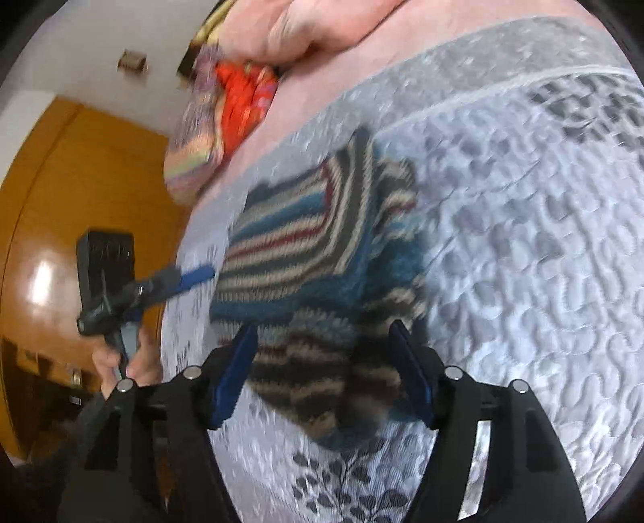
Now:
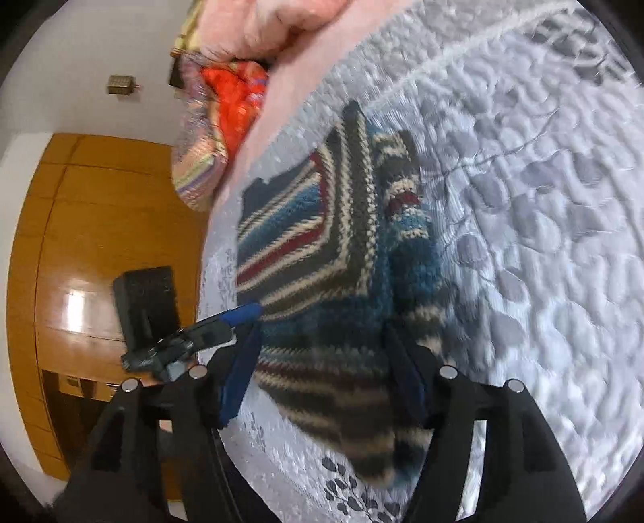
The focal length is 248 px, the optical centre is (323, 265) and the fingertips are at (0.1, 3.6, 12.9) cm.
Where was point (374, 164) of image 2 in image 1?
[374, 183]
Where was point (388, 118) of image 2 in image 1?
[394, 146]
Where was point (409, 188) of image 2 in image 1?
[404, 208]
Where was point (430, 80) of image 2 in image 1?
[439, 120]
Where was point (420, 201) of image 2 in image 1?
[414, 219]
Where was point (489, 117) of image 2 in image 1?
[482, 159]
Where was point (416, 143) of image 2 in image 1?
[417, 172]
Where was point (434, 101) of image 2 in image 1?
[438, 139]
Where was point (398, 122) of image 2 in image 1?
[403, 151]
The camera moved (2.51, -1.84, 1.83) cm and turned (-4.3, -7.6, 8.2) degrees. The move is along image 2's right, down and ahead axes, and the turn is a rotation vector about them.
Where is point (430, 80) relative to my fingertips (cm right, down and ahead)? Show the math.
Same point in image 1: (439, 120)
Lens distortion: too large to triangulate
Depth ≈ 15.1 cm
Right of the camera ≈ 9.1 cm
Down from the camera ≈ -15.7 cm
From the fingertips = (right, down, depth) - fingertips = (9.1, -15.7, 15.1) - (0.1, 3.6, 12.9) = (9.0, -19.3, 2.2) cm
Between the fingers? no
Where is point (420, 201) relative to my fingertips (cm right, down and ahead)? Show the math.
Same point in image 1: (414, 219)
Lens distortion: small
With the camera's turn undone = (414, 219) rotated by (4.3, 7.6, -8.2) degrees = (446, 180)
Disparity in x = 446 - 420 = 26 px
Pixels from centre = 446 - 323 = 123 px
Depth = (focal length · move right - pixels from centre · move ahead) / disparity = (248 · 2.51 - 123 · 1.83) / 26 = (622.48 - 225.09) / 26 = 397.39 / 26 = 15.3 cm
Right of the camera ≈ 6.5 cm
Down from the camera ≈ -4.3 cm
From the fingertips = (right, down, depth) - fingertips = (6.5, -4.3, 15.3) - (0.1, 3.6, 12.9) = (6.4, -7.9, 2.4) cm
Between the fingers? no
